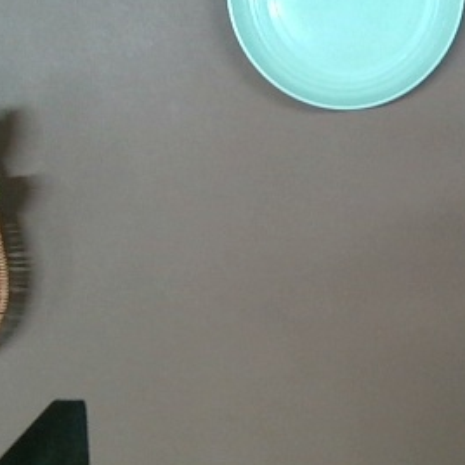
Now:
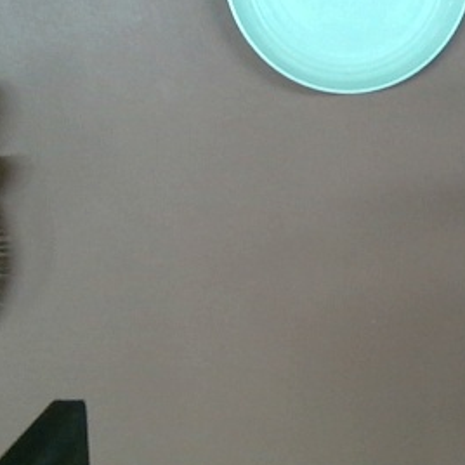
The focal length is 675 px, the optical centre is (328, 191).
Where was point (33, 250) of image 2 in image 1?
[52, 265]
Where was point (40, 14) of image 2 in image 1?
[59, 42]
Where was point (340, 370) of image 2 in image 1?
[348, 380]
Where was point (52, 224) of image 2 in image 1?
[70, 240]
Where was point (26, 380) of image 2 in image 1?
[46, 391]
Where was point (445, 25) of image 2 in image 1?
[439, 42]
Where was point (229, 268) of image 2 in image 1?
[238, 280]
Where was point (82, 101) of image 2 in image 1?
[97, 122]
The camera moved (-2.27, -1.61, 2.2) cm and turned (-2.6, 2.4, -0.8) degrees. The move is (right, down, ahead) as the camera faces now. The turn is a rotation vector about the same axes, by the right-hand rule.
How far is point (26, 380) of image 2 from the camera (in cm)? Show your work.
In image 1: (46, 391)
Lens distortion: small
Corrected for the turn = (46, 391) rotated by (2.6, -2.4, 0.8) degrees = (13, 357)
Disparity in y = 357 - 380 = -23 px
Pixels from centre = 357 - 191 = 166 px
Depth = (focal length * move down - pixels from centre * move ahead) / disparity = (675 * (-1.61) - 166 * 2.2) / (-23) = (-1086.75 - 365.2) / (-23) = -1451.95 / (-23) = 63.1 cm
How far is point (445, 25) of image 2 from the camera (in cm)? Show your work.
In image 1: (439, 42)
Lens distortion: small
Corrected for the turn = (439, 42) rotated by (2.6, -2.4, 0.8) degrees = (413, 12)
Disparity in x = 413 - 445 = -32 px
Pixels from centre = 413 - 328 = 85 px
Depth = (focal length * move right - pixels from centre * move ahead) / disparity = (675 * (-2.27) - 85 * 2.2) / (-32) = (-1532.25 - 187) / (-32) = -1719.25 / (-32) = 53.7 cm
